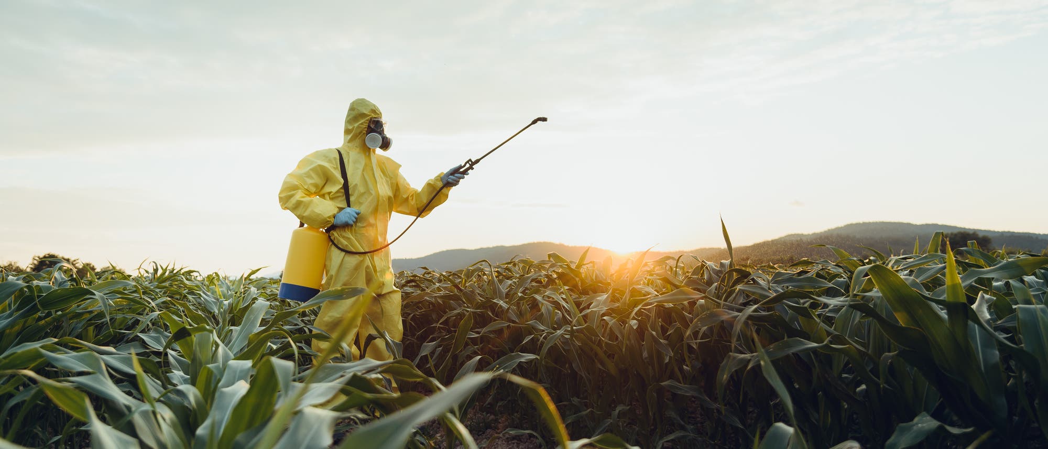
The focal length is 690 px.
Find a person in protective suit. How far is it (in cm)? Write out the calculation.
Location: (359, 222)
Edges: (357, 99), (368, 357)
Apparent size = √((368 − 357)² + (357 − 99)²) = 258 px
Real size ≈ 135.6 cm
Distance from the camera = focal length × real size / apparent size = 690 × 135.6 / 258 = 362.7 cm
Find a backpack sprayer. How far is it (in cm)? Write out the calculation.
Location: (318, 240)
Edges: (276, 295), (543, 117)
Apparent size = √((543 − 276)² + (295 − 117)²) = 321 px
Real size ≈ 161.6 cm
Distance from the camera = focal length × real size / apparent size = 690 × 161.6 / 321 = 347.4 cm
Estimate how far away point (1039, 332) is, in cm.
157.7
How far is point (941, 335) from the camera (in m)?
1.58
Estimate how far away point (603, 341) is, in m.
2.29
